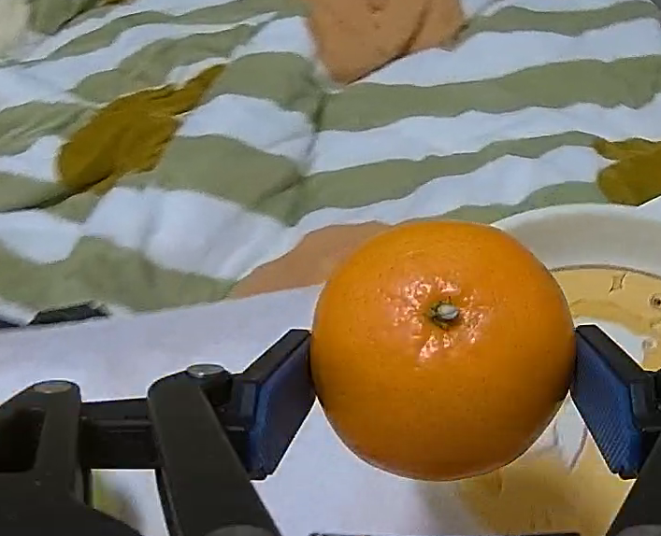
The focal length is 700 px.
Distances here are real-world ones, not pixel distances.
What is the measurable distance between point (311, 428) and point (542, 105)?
0.544 m

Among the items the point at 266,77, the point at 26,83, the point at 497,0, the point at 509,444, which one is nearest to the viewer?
the point at 509,444

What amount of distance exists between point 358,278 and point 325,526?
0.168 m

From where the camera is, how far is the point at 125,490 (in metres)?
0.287

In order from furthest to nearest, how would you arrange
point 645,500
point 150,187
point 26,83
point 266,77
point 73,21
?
point 73,21, point 26,83, point 266,77, point 150,187, point 645,500

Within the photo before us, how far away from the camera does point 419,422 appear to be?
0.129m

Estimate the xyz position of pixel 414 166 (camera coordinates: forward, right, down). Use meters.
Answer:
(0.687, 0.083, -0.100)

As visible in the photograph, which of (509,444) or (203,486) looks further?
(509,444)

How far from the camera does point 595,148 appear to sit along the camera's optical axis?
2.049ft

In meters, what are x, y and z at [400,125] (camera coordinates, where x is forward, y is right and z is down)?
(0.741, 0.074, -0.153)

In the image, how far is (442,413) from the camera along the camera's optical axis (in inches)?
5.01

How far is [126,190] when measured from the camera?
24.75 inches

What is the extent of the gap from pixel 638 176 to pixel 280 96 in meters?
0.370

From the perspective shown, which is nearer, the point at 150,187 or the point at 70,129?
the point at 150,187

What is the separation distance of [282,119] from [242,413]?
0.618m

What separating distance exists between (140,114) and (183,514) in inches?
27.99

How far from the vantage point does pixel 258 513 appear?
0.074 metres

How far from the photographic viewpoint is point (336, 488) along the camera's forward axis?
28.3 cm

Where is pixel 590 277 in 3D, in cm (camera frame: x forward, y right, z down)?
(33.2, 12.8, 0.7)

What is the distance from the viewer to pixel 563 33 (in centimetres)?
80.6

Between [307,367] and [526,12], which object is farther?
[526,12]

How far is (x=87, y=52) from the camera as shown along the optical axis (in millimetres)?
867

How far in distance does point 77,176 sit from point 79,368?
0.413 meters
